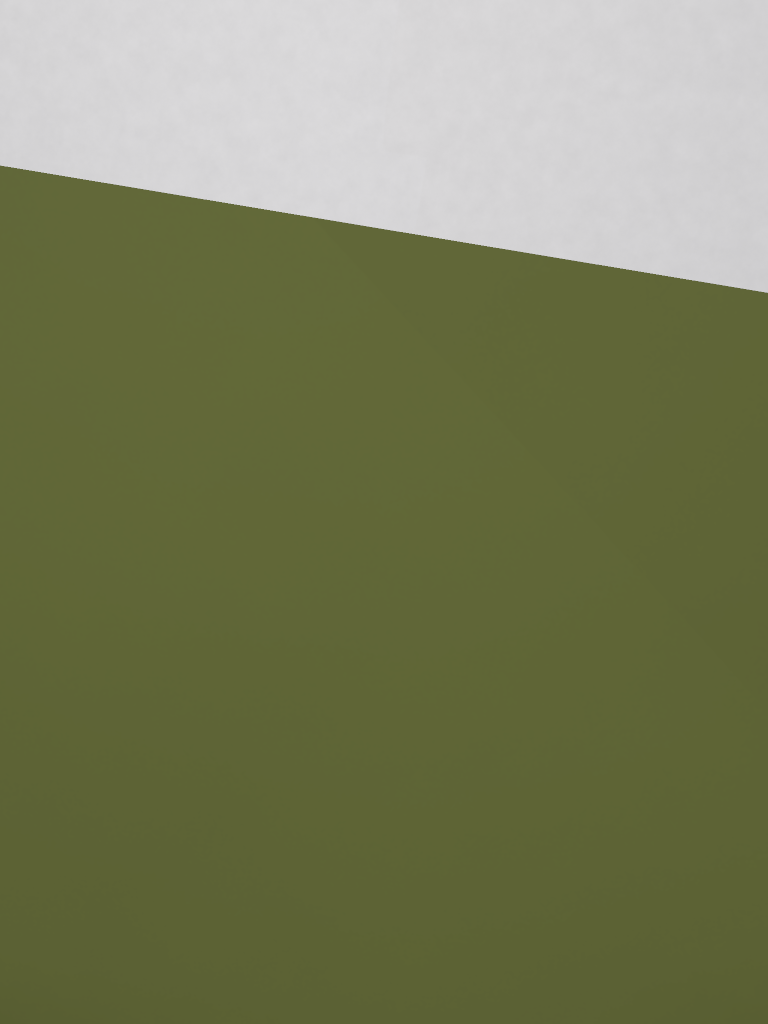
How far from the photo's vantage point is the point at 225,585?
15.6 centimetres

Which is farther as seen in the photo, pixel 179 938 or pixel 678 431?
pixel 179 938

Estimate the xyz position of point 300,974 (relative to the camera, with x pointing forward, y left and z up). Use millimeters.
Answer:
(170, 14, -78)

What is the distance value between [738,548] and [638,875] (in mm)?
56

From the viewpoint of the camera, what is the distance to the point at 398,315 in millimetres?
146

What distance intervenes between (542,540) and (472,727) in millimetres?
32

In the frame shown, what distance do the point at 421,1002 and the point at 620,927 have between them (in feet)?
0.117

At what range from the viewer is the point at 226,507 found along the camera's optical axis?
0.153m

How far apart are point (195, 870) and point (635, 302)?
114 millimetres

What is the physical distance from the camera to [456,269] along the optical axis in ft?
0.473

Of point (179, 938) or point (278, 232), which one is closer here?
point (278, 232)

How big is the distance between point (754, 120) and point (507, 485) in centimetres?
323.5

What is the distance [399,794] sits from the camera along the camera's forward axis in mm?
162

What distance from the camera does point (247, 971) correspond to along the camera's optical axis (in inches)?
6.69

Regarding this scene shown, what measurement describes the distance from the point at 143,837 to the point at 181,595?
0.042 metres

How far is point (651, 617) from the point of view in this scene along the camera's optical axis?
15.4cm

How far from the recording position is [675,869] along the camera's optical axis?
162mm

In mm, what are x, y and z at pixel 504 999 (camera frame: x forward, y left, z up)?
(169, -20, -81)

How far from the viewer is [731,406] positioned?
0.146m

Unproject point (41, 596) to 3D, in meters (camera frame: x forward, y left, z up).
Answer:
(0.158, 0.053, -0.013)
